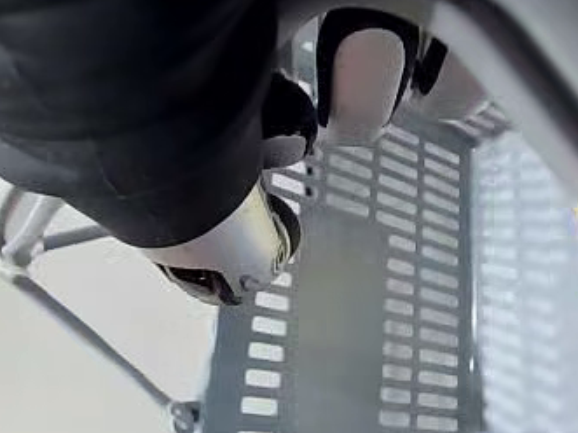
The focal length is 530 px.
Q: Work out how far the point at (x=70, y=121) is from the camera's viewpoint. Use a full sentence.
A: The point at (x=70, y=121) appears at a camera distance of 64 mm.
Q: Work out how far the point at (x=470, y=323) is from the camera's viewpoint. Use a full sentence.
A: Along the camera's viewing axis, the point at (x=470, y=323) is 347 mm out.
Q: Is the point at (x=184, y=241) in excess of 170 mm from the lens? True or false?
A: false
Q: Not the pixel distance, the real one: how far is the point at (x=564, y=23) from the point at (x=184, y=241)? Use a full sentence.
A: The real-world distance between the point at (x=564, y=23) and the point at (x=184, y=241) is approximately 63 mm.
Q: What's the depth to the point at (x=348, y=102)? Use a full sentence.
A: Seen from the camera, the point at (x=348, y=102) lies at a depth of 102 mm.
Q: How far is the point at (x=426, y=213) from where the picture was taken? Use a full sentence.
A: The camera sees the point at (x=426, y=213) at a depth of 342 mm.
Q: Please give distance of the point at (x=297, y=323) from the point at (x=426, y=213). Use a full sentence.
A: A string stretched from the point at (x=297, y=323) to the point at (x=426, y=213) would measure 123 mm.
